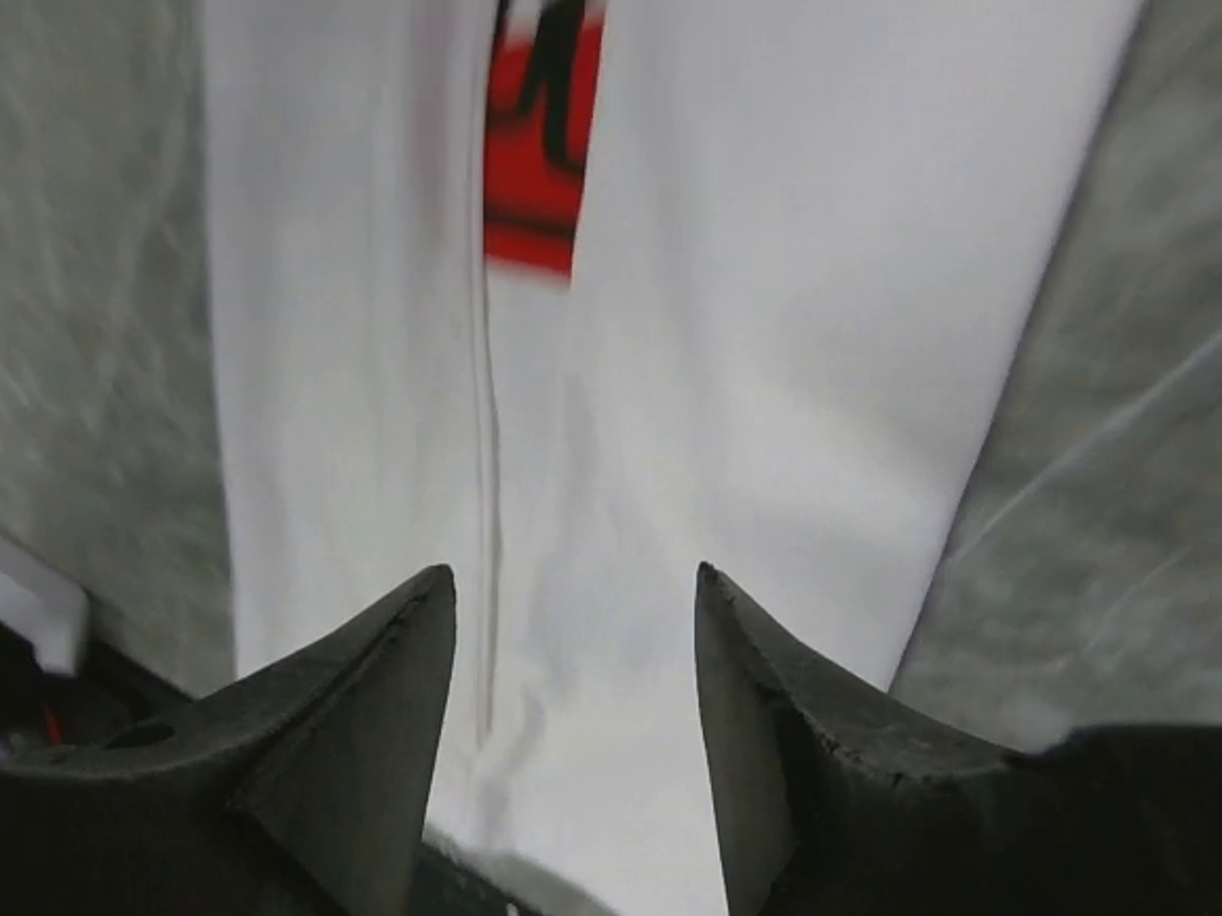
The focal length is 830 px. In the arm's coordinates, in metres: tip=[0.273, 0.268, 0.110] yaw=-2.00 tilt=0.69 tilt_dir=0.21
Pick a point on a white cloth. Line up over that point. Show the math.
White cloth: pixel (830, 178)
Where the gripper would land: (739, 448)
Error right in the image ≈ 0.020 m
Error up in the image ≈ 0.071 m
Image right, in the arm's axes = (cos(yaw), sin(yaw)) = (cos(-2.00), sin(-2.00)) = (-0.416, -0.909)
Image up, in the arm's axes = (-sin(yaw), cos(yaw)) = (0.909, -0.416)
Move = error right × image right + error up × image up = 0.020 × (-0.416, -0.909) + 0.071 × (0.909, -0.416) = (0.056, -0.048) m
New position = tip + move = (0.273, 0.268) + (0.056, -0.048) = (0.329, 0.220) m
Length of the move = √(0.056² + (-0.048)²) = 0.074 m
Lined up before the move (within 0.02 m)? 0.074 ≥ 0.02, so no
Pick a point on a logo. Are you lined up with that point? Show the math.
Logo: pixel (545, 68)
Where the gripper would land: (739, 448)
Error right in the image ≈ -0.056 m
Error up in the image ≈ 0.099 m
Image right, in the arm's axes = (cos(yaw), sin(yaw)) = (cos(-2.00), sin(-2.00)) = (-0.416, -0.909)
Image up, in the arm's axes = (-sin(yaw), cos(yaw)) = (0.909, -0.416)
Move = error right × image right + error up × image up = -0.056 × (-0.416, -0.909) + 0.099 × (0.909, -0.416) = (0.113, 0.010) m
New position = tip + move = (0.273, 0.268) + (0.113, 0.010) = (0.386, 0.278) m
Length of the move = √(0.113² + 0.010²) = 0.113 m
Lined up (within 0.02 m)? 0.113 ≥ 0.02, so no
